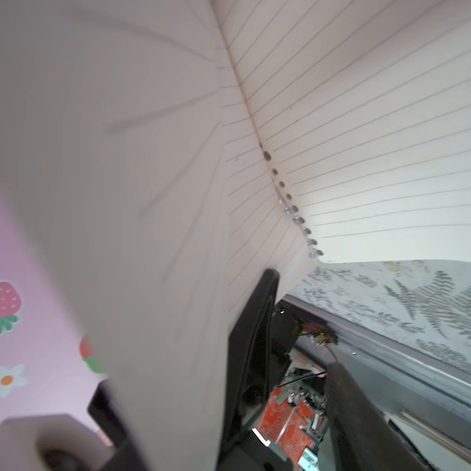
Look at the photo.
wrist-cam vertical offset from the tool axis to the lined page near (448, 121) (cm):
7.7 up
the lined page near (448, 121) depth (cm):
11.5
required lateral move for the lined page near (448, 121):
right
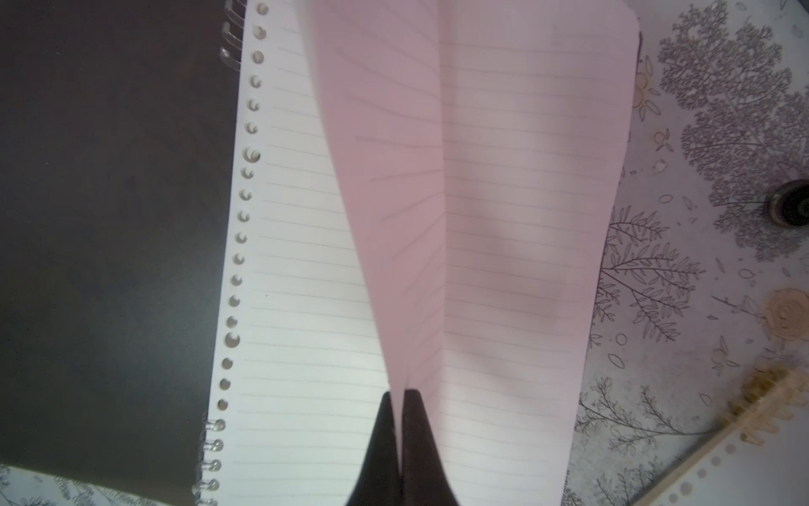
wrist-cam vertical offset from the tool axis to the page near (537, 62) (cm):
10.1 up
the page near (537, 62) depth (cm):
12.6
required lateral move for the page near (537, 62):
right
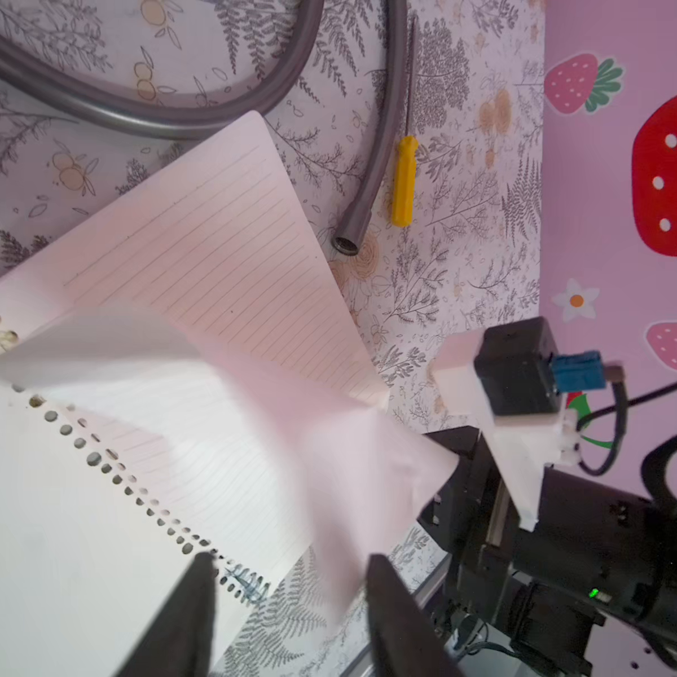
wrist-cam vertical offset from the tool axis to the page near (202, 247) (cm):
3.8 up
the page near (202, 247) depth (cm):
22.5
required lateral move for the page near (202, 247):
left
